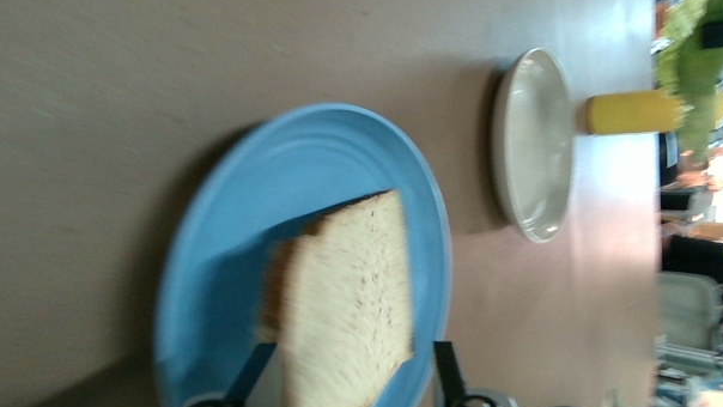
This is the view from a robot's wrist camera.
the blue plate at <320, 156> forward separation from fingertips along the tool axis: 9.9 centimetres
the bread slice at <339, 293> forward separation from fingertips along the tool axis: 4.0 centimetres
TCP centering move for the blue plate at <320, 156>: Left by 2.7 centimetres, then up by 7.3 centimetres
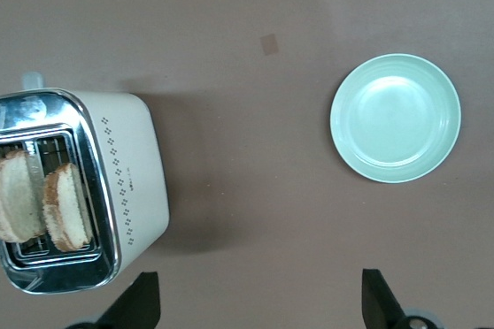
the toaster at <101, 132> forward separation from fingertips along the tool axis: 25.2 centimetres
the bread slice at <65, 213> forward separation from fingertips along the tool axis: 21.1 centimetres
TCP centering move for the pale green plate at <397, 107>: Right by 18.7 centimetres, then up by 9.4 centimetres
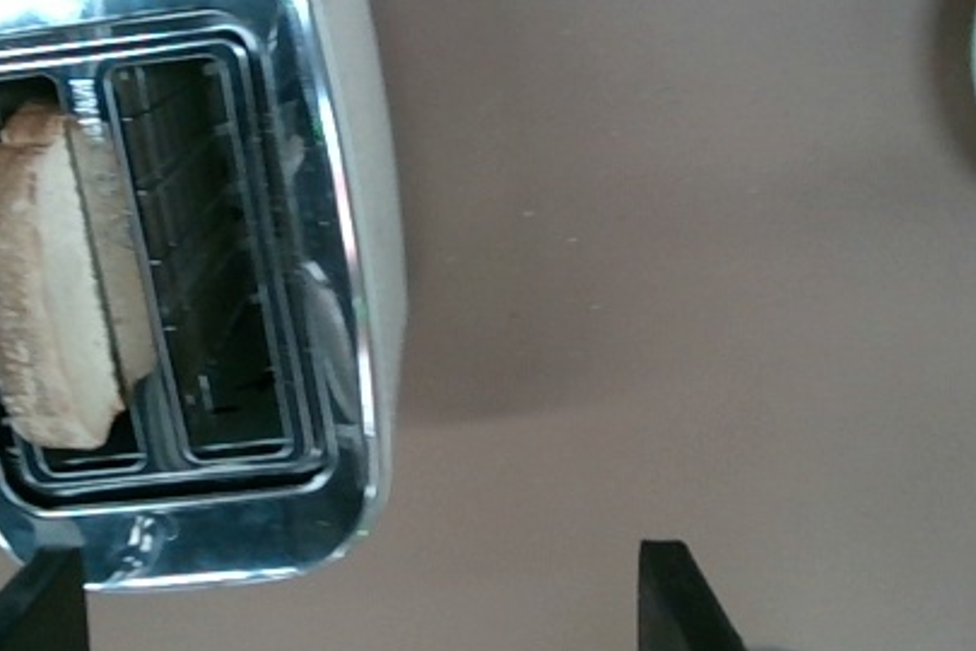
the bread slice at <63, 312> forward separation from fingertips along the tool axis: 10.7 centimetres
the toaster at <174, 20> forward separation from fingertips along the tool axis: 12.3 centimetres
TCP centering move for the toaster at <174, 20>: Left by 6.5 centimetres, then up by 10.9 centimetres
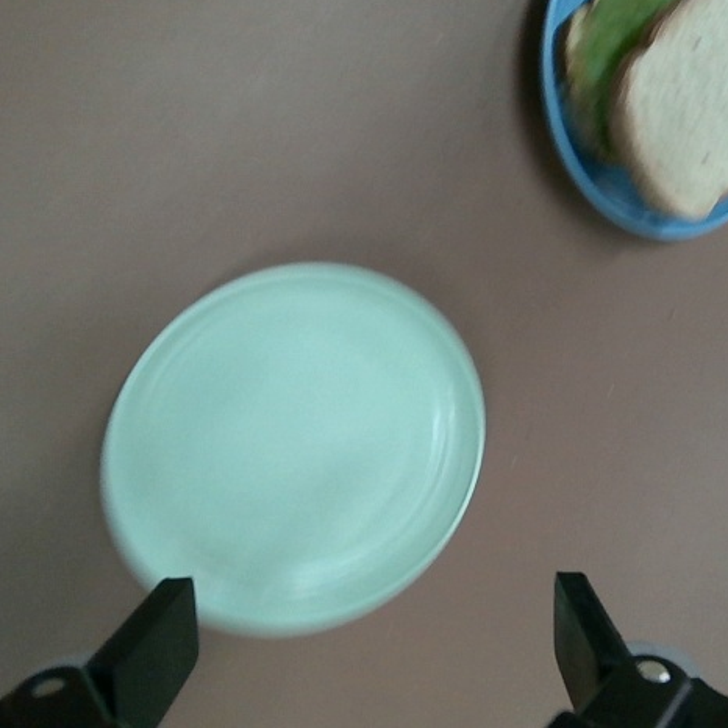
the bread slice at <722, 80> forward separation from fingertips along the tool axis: 19.0 centimetres
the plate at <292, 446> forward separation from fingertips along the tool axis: 17.0 centimetres
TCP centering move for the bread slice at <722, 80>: Right by 18.0 centimetres, then up by 20.2 centimetres
